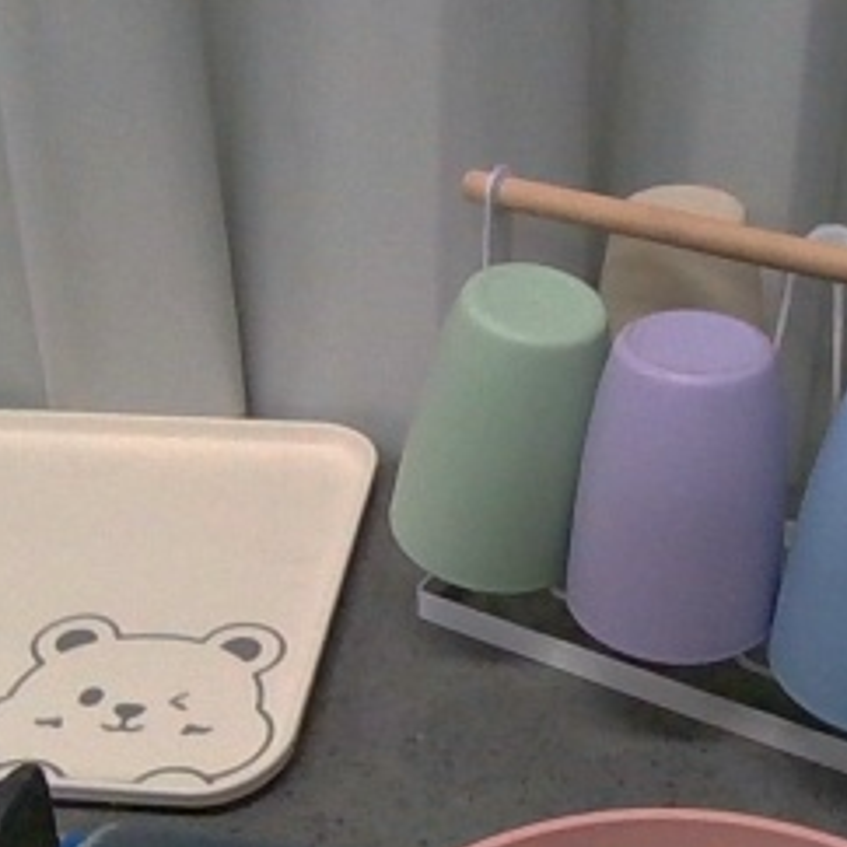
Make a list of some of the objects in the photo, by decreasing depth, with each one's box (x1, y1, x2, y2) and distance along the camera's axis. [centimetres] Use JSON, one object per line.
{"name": "beige cup", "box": [598, 186, 770, 332], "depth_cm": 56.3}
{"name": "green cup", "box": [388, 262, 609, 595], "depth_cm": 49.3}
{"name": "purple cup", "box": [567, 312, 788, 665], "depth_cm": 46.4}

